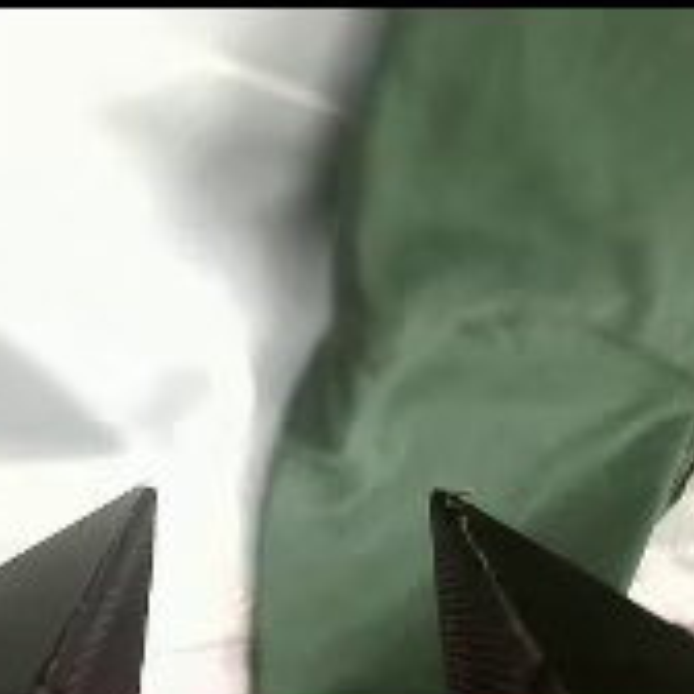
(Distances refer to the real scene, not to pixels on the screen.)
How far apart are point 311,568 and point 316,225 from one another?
0.109m

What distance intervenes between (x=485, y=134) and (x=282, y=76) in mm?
44

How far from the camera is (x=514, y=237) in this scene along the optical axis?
7.57 inches

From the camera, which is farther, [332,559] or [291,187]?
[332,559]

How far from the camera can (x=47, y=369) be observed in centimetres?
15.4

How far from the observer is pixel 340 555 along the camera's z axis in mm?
247

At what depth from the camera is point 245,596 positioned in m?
0.237

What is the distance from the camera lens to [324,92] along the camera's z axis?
0.148 metres

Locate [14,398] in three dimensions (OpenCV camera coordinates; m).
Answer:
(-0.052, 0.008, 0.154)

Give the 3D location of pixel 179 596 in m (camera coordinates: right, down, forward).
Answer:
(-0.038, 0.056, 0.220)

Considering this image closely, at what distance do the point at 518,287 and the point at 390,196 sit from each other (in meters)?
0.047

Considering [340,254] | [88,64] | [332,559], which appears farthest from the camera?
[332,559]

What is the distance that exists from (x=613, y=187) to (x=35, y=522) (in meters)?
0.132

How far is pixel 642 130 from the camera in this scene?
200 millimetres

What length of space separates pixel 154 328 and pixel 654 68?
10.5 centimetres

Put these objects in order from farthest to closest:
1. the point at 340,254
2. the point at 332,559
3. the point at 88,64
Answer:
the point at 332,559, the point at 340,254, the point at 88,64

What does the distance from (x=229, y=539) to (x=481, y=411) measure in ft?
0.220

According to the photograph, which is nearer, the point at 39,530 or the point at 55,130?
the point at 55,130

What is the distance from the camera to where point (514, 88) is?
16.8 centimetres

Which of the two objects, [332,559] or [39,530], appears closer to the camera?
[39,530]

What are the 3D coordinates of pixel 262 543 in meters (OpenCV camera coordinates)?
(-0.019, 0.044, 0.223)

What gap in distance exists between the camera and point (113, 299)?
15.1cm

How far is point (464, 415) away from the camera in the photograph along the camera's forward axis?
0.234 meters
